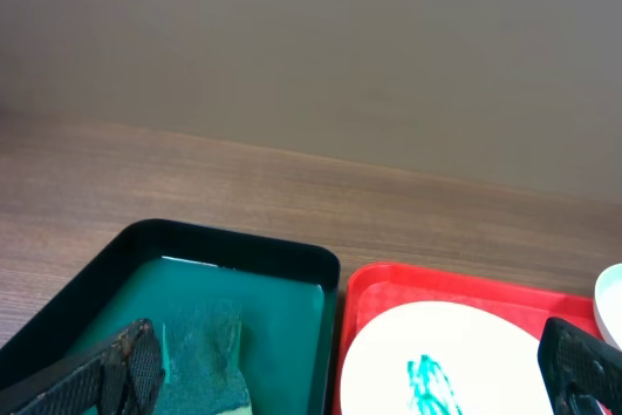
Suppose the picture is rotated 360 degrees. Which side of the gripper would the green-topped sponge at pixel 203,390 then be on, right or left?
left
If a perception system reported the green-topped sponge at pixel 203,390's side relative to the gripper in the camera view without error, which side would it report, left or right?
left
